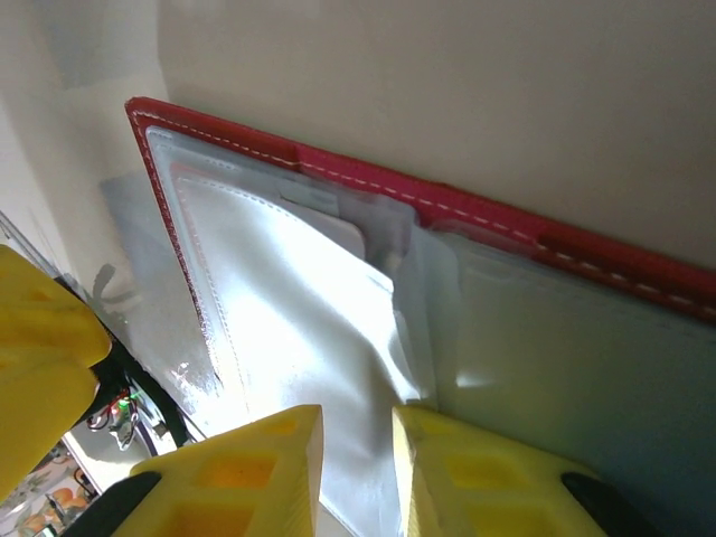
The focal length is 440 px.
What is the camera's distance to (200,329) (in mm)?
171

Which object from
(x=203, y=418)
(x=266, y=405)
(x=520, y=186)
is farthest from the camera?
(x=203, y=418)

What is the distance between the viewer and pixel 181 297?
17.1 centimetres

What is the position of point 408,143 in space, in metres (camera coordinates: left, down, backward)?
(-0.007, -0.018, -0.062)

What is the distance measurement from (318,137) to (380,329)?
0.119 feet

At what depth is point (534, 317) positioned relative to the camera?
60 mm

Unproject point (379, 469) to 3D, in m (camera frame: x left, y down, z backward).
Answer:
(-0.006, 0.053, -0.115)

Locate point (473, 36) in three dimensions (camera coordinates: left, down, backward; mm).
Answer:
(-13, -26, -49)

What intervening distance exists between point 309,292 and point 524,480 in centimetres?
5.3

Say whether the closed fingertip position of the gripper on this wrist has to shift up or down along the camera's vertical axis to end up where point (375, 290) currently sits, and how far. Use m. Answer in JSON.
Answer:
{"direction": "up", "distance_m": 0.030}

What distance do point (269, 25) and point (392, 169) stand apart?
0.102 ft

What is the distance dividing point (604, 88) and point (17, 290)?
124mm

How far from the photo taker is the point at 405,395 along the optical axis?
89mm

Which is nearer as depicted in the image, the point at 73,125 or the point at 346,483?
the point at 346,483

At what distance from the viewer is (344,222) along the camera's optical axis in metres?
0.075

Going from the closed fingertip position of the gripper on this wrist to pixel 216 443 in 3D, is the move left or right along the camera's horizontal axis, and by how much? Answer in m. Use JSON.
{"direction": "left", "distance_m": 0.024}

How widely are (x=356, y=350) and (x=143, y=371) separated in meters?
0.277

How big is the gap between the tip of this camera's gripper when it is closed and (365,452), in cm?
2.6

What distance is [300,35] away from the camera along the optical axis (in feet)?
0.219

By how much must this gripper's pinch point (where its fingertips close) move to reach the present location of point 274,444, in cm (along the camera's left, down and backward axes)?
(1.5, -0.5, 2.2)

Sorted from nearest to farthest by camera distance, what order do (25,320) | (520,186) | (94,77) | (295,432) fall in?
(520,186)
(295,432)
(25,320)
(94,77)

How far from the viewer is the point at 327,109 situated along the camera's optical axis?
70mm

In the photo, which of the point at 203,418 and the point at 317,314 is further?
the point at 203,418

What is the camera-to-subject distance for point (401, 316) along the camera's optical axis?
0.077m

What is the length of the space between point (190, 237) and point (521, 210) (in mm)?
95

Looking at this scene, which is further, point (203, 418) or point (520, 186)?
point (203, 418)

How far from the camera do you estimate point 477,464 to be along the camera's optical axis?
71 mm
